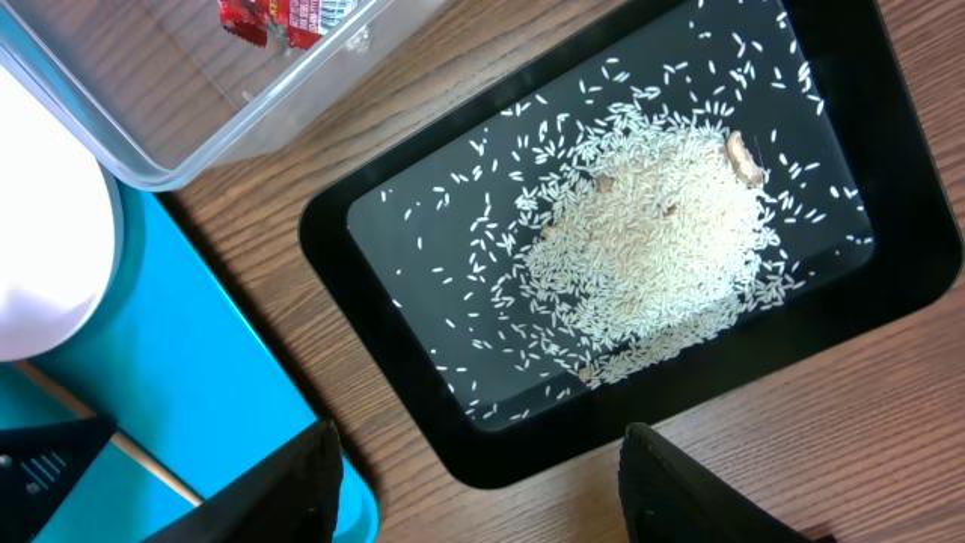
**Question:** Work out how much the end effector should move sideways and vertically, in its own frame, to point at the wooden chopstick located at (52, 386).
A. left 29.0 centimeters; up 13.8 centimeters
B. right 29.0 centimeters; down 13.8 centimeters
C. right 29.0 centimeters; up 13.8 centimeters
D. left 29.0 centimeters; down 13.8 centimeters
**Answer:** D

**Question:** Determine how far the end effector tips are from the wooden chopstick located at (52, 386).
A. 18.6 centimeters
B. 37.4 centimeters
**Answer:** B

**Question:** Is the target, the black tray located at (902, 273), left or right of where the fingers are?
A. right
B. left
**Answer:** A

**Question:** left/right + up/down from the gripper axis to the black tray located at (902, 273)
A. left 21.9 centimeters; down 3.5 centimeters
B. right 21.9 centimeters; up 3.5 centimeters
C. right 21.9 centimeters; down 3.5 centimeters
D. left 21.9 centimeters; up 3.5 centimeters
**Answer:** C

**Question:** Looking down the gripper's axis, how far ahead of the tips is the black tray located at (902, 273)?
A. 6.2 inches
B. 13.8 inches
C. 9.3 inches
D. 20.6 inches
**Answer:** A

